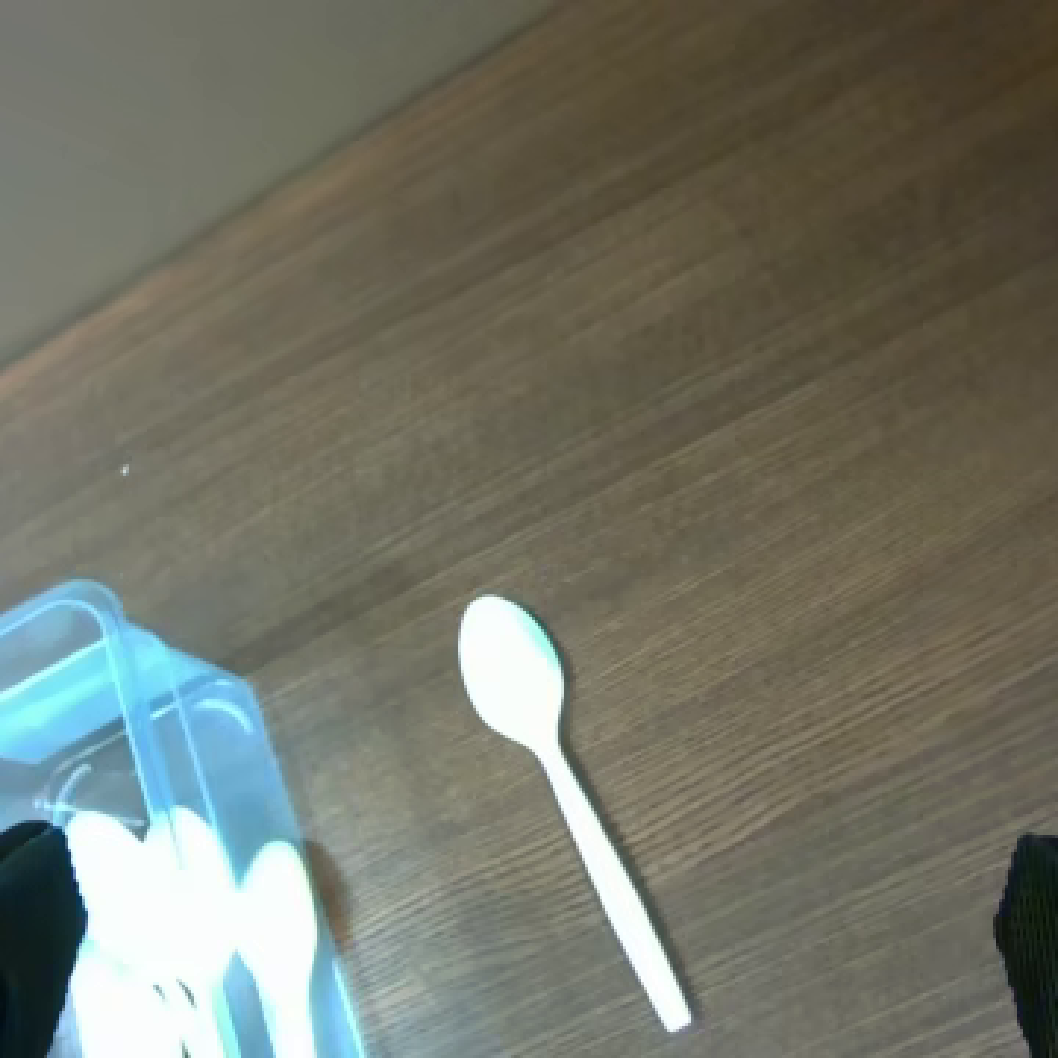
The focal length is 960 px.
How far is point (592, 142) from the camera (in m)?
0.454
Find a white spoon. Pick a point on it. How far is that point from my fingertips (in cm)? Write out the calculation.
Where the fingertips would meet: pixel (536, 875), depth: about 9.5 cm
White spoon: pixel (274, 891), depth: about 35.7 cm
Forward = object depth - fingertip depth = 35.7 - 9.5 = 26.2 cm
Right of the fingertips: about -9.9 cm
Down from the fingertips: about 10.3 cm
Straight-line distance = sqrt(forward^2 + right^2 + down^2) = sqrt(26.2^2 + (-9.9)^2 + 10.3^2) = 29.8 cm
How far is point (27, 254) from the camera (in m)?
0.468
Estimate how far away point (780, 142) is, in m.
0.424
